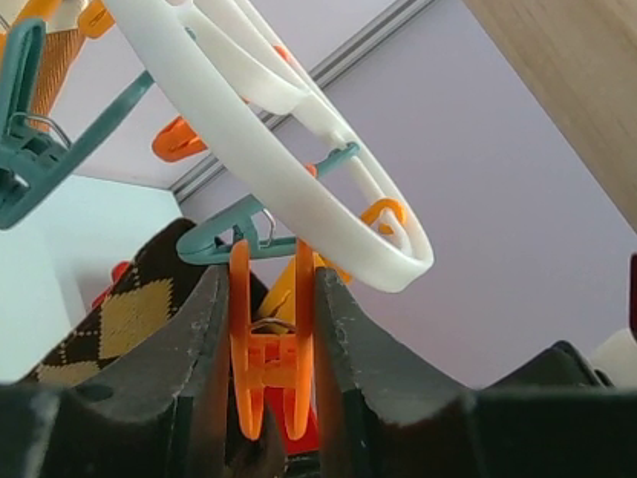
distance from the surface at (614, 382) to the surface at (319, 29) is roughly 71.8 cm
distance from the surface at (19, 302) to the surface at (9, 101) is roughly 58.2 cm
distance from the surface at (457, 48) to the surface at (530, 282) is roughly 34.3 cm
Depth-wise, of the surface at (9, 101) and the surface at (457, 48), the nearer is the surface at (9, 101).
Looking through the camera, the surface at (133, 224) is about 90.3 cm away.
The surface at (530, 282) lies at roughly 81.0 cm from the camera.
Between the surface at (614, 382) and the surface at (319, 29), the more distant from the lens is the surface at (319, 29).
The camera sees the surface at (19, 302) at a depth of 65.2 cm.
